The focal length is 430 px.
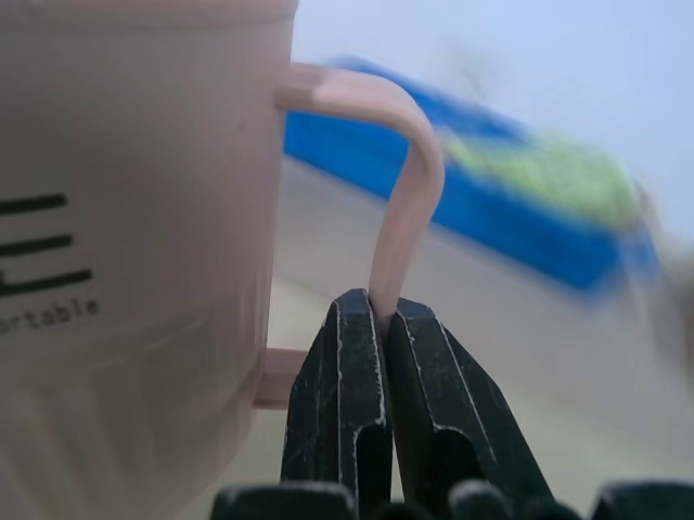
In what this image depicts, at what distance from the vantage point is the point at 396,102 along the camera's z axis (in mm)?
66

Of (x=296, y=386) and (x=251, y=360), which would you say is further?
(x=251, y=360)

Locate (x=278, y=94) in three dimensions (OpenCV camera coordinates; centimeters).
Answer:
(-1.1, -2.7, 7.0)

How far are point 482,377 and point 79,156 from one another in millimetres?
71

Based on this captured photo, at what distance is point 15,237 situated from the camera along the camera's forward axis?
6.5 cm

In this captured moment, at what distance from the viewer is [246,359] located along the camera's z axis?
0.298 feet

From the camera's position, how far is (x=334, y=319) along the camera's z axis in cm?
7.6

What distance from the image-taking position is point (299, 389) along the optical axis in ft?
0.21

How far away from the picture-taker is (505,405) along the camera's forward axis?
0.06 meters

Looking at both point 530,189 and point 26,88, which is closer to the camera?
point 26,88

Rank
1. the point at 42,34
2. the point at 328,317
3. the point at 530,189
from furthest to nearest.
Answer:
the point at 530,189, the point at 328,317, the point at 42,34

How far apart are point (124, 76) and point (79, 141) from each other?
0.040 ft

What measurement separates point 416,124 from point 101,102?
0.158 feet

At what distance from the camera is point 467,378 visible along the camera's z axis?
0.07 meters

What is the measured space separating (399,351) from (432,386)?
0.01m

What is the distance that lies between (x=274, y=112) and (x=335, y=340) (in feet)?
0.13

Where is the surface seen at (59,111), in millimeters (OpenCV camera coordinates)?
(-42, -22, 62)

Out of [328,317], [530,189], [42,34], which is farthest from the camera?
[530,189]

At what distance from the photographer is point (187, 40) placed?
65mm

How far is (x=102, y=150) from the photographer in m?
0.07

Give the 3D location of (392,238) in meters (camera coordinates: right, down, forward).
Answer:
(0.009, -0.004, 0.079)

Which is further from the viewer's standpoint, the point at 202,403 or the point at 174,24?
the point at 202,403
